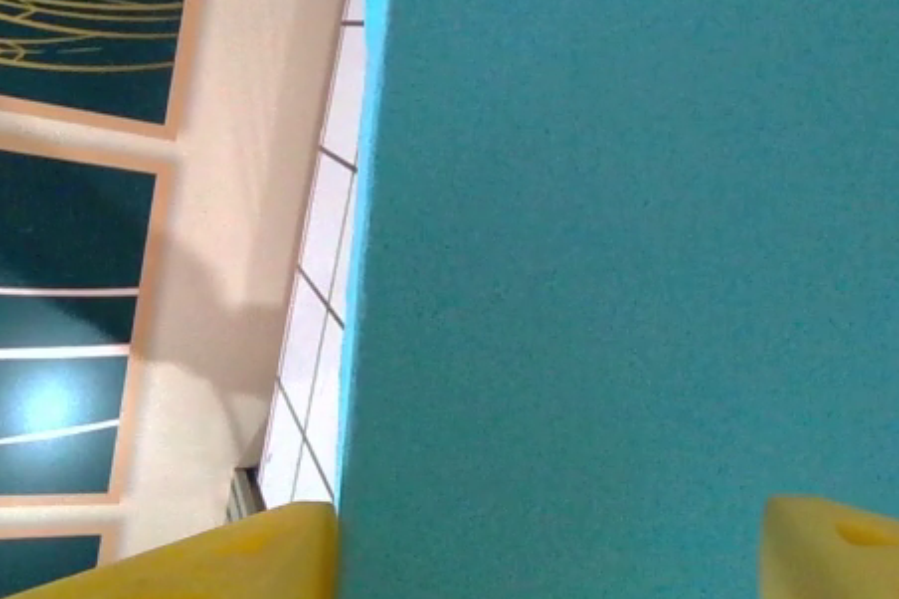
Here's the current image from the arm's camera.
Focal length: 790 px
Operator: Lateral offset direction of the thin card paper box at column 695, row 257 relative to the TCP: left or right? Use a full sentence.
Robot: With the gripper as reference, the thin card paper box at column 695, row 257 sits to the right.
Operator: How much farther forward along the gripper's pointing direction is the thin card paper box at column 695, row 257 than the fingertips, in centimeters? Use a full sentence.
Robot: The fingertips would draw level with the thin card paper box at column 695, row 257 after a forward move of 3.2 cm.
